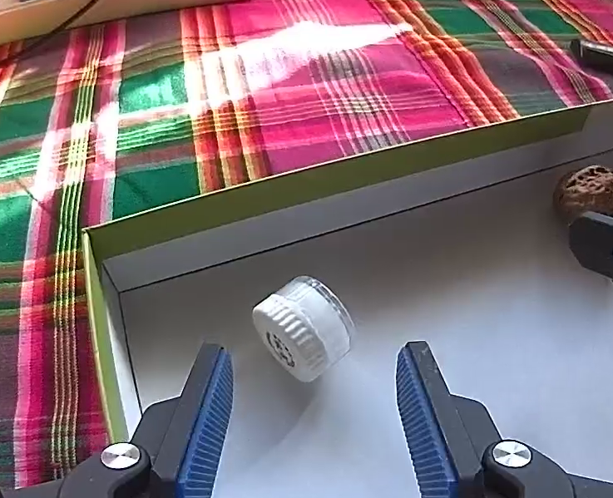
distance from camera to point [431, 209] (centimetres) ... 19.4
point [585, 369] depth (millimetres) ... 153
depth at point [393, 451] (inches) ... 5.5
